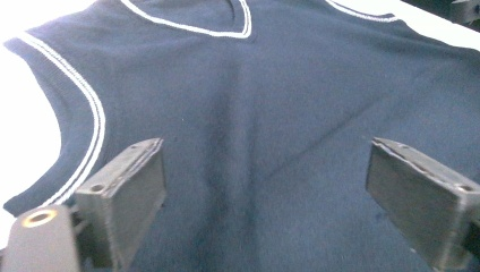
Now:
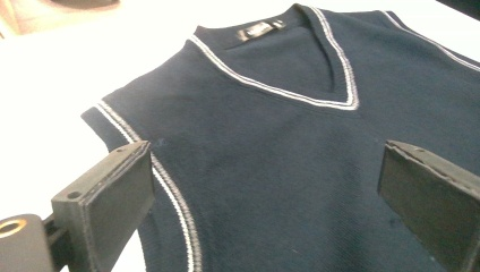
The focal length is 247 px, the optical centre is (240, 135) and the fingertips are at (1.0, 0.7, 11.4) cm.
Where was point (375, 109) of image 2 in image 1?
[265, 37]
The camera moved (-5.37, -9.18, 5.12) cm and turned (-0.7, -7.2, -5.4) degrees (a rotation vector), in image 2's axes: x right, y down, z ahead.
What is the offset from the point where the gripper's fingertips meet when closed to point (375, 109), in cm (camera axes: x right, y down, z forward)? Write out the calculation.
Match in image 1: (265, 37)
Lens distortion: small
Without the rotation = (265, 37) rotated by (0.7, 7.2, 5.4) degrees = (307, 36)
Parallax in y = 36 - 109 = -73 px
Pixels from centre = 36 - 135 = -99 px
Depth = (focal length * move down - pixels from centre * move ahead) / parallax = (247 * (-9.18) - (-99) * 5.12) / (-73) = (-2267.46 - (-506.88)) / (-73) = -1760.58 / (-73) = 24.1 cm
Right of the camera = (x - centre x) * depth / focal length = (375 - 240) * 24.1 / 247 = 13.2 cm
Down from the camera = (y - centre y) * depth / focal length = (109 - 135) * 24.1 / 247 = -2.5 cm
Offset = (right, down, depth) - fingertips = (13.2, -2.5, 24.1) - (1.0, 0.7, 11.4) = (12.2, -3.2, 12.7) cm
Would the fingertips close on that exact spot? no
